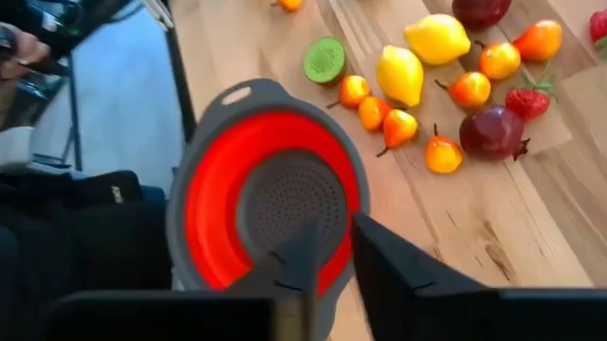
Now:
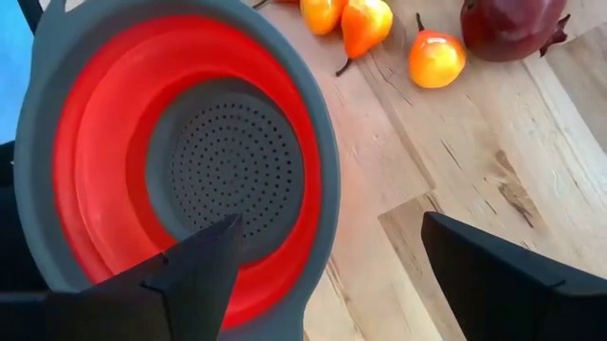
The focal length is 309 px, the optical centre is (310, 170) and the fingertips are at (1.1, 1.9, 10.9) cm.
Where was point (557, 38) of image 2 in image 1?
[522, 151]
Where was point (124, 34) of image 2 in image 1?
[250, 119]
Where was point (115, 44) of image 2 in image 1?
[242, 124]
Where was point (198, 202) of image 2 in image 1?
[268, 230]
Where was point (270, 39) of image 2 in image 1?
[336, 131]
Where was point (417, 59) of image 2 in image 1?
[431, 153]
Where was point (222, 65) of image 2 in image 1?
[303, 142]
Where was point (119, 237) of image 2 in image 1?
[216, 250]
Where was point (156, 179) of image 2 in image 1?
[242, 212]
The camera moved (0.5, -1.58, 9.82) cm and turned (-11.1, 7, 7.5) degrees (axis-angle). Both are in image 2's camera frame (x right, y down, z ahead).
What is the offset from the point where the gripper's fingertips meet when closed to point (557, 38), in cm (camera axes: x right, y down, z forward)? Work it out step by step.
Match in image 1: (522, 151)
Lens distortion: small
Corrected for the turn = (522, 151) rotated by (11.1, -7, -7.5) degrees = (469, 69)
Shift in x = 469 - 557 = -88 px
Pixels from centre = 469 - 310 = 159 px
Depth = (focal length × move right - pixels from centre × move ahead) / shift = (309 × 0.5 - 159 × 9.82) / (-88) = (154.5 - 1561.38) / (-88) = -1406.88 / (-88) = 16.0 cm
Right of the camera ≈ 12.9 cm
Down from the camera ≈ -7.0 cm
Offset = (right, down, depth) - fingertips = (12.9, -7.0, 16.0) - (1.1, 1.9, 10.9) = (11.8, -8.9, 5.1) cm
Would closing now pinch that exact spot? no
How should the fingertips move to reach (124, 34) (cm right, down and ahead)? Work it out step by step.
Match in image 1: (250, 119)
Lens distortion: small
Corrected for the turn = (250, 119) rotated by (11.1, -7, -7.5) degrees = (195, 64)
Shift in x = 195 - 124 = 71 px
Pixels from centre = 195 - 310 = -115 px
Depth = (focal length × move right - pixels from centre × move ahead) / shift = (309 × 0.5 - (-115) × 9.82) / 71 = (154.5 - (-1129.3)) / 71 = 1283.8 / 71 = 18.1 cm
Right of the camera ≈ -11.1 cm
Down from the camera ≈ -8.1 cm
Offset = (right, down, depth) - fingertips = (-11.1, -8.1, 18.1) - (1.1, 1.9, 10.9) = (-12.2, -10.0, 7.2) cm
Would closing now pinch that exact spot? no
